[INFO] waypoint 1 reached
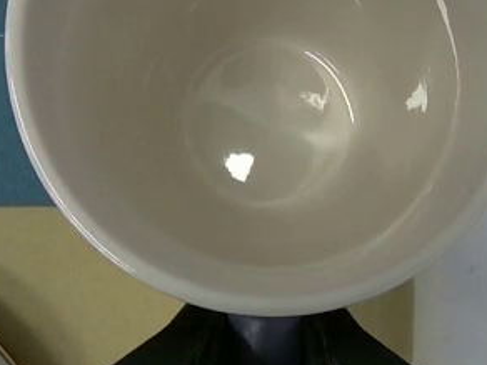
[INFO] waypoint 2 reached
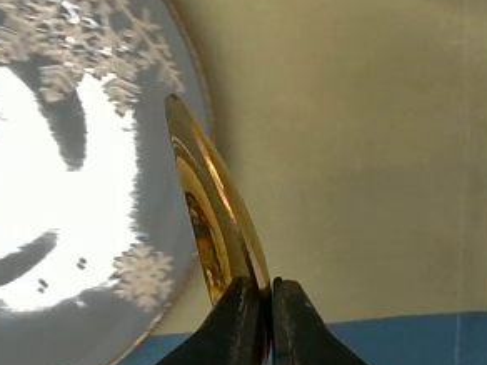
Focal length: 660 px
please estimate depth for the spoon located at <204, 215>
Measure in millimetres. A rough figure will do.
145
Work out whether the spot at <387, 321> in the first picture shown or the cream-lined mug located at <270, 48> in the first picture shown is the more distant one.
spot at <387, 321> in the first picture shown
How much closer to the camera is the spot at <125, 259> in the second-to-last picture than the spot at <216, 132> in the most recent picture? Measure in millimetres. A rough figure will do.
147
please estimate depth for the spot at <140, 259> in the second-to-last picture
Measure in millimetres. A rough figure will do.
102
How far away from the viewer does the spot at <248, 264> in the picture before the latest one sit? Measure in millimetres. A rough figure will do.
113
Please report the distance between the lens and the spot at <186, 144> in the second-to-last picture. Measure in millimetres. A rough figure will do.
140
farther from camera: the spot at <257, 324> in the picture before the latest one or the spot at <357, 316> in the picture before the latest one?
spot at <357, 316> in the picture before the latest one
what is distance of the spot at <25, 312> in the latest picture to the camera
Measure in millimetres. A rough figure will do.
258
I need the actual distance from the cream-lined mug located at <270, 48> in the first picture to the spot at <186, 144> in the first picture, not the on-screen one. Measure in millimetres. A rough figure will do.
27
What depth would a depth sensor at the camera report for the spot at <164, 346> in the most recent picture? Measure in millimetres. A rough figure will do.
269
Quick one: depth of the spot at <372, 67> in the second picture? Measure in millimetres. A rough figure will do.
246
